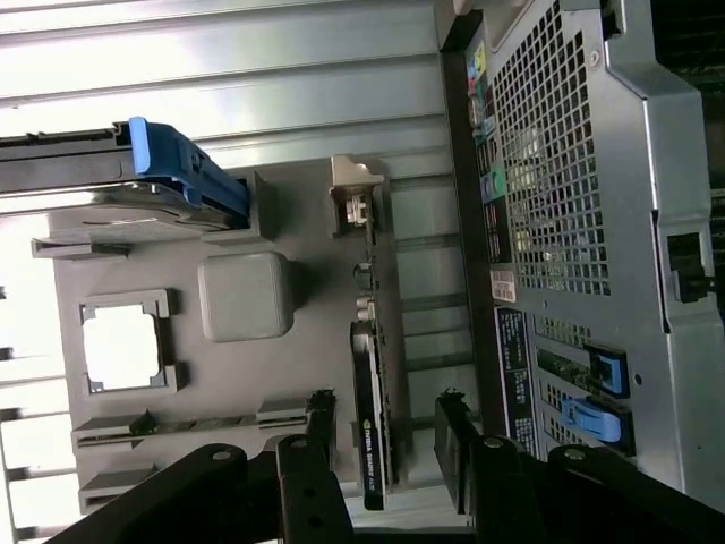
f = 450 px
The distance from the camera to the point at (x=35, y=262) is 11.5 inches.
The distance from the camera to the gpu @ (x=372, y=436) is 8.5 inches.
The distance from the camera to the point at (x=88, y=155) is 5.3 inches.
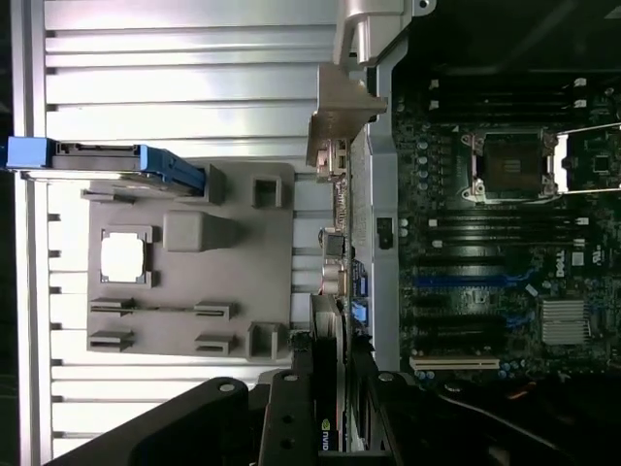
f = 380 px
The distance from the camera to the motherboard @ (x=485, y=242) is 15.1 inches.
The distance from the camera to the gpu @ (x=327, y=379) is 5.4 inches.
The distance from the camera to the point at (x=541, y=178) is 15.0 inches.
